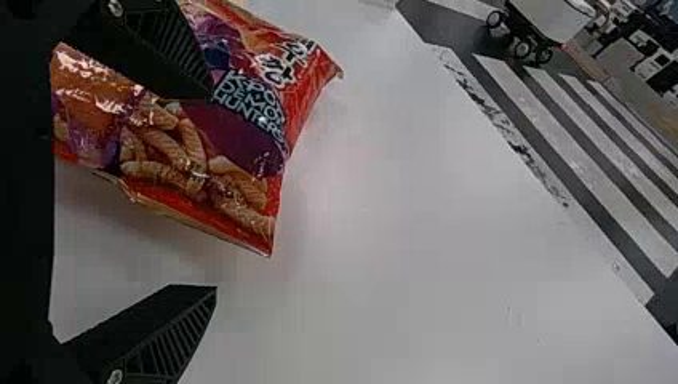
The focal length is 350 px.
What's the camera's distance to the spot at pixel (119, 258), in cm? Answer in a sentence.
In this image, the depth of the spot at pixel (119, 258) is roughly 18.5 cm.
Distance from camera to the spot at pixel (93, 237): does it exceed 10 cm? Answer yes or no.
Yes.
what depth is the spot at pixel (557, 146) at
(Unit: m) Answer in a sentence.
From where the picture was taken, the spot at pixel (557, 146) is about 2.765 m away.
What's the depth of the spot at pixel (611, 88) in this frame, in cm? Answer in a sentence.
The estimated depth of the spot at pixel (611, 88) from the camera is 522.9 cm.
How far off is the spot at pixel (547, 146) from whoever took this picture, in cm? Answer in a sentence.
The spot at pixel (547, 146) is at a depth of 265.3 cm.
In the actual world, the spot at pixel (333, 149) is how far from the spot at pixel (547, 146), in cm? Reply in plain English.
Straight-line distance, the spot at pixel (333, 149) to the spot at pixel (547, 146): 283.6 cm.
